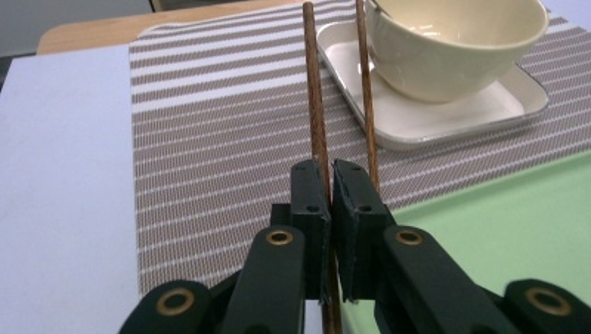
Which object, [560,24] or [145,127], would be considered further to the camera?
[560,24]

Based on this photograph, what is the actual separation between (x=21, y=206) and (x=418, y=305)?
0.231 meters

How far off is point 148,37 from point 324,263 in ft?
1.011

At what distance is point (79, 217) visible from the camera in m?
0.186

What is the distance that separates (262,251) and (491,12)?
283 mm

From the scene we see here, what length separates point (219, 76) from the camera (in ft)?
0.887

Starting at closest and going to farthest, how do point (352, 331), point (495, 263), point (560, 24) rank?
point (352, 331) → point (495, 263) → point (560, 24)

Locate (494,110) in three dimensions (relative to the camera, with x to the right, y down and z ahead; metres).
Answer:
(0.155, -0.044, 0.250)

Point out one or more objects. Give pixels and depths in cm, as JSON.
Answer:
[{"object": "striped mat", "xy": [223, 147], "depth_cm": 22.3}, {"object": "square saucer", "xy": [439, 116], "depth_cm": 24.5}]

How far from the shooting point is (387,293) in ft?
0.233

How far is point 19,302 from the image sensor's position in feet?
0.514

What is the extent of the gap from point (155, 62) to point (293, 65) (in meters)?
0.120

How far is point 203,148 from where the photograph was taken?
0.221 metres

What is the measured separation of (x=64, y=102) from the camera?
24.7 cm

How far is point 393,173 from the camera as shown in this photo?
8.34 inches

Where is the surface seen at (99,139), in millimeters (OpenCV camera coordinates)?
(-139, -19, 225)

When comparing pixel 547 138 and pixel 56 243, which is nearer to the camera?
pixel 56 243

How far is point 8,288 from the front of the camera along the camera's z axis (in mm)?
160
